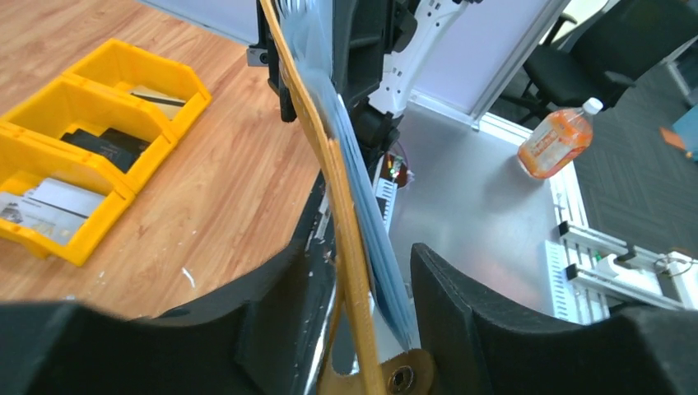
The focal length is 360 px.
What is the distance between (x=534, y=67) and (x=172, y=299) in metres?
2.365

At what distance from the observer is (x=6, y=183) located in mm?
488

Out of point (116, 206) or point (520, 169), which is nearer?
point (116, 206)

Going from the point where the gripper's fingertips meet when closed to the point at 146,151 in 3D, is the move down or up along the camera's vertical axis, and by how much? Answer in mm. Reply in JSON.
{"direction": "up", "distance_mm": 94}

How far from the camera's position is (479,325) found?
0.211ft

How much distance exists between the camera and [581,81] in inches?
86.84

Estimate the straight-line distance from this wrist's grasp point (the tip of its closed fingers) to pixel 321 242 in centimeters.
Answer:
44.4

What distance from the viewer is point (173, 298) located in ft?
1.555

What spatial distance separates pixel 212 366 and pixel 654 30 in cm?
268.0

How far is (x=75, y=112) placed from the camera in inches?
21.85

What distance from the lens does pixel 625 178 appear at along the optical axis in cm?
267.7

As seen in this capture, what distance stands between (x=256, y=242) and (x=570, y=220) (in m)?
0.698

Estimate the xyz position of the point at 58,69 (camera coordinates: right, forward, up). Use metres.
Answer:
(-0.530, 0.626, 0.235)

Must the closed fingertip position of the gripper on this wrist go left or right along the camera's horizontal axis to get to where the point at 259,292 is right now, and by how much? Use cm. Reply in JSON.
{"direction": "left", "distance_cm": 2.4}

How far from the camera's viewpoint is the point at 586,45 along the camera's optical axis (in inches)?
90.73

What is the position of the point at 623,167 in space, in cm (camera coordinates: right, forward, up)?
(210.3, 275.7, 26.4)

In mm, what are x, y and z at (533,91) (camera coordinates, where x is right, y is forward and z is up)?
(1325, 2621, 812)

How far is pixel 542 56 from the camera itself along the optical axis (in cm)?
226.0

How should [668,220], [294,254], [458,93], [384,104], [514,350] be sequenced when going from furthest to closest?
[668,220], [458,93], [384,104], [294,254], [514,350]

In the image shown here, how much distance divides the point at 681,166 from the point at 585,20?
176.5 cm

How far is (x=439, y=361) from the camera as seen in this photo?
8.6cm

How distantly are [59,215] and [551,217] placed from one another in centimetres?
90.3

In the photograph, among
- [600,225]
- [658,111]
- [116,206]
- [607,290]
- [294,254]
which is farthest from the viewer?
[658,111]

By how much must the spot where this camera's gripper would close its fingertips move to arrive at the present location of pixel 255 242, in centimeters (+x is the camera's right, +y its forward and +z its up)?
(-15.5, 40.4, -4.6)

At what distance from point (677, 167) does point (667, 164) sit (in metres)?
0.110

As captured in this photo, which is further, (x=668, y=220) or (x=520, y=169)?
(x=668, y=220)

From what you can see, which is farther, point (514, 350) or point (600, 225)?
point (600, 225)
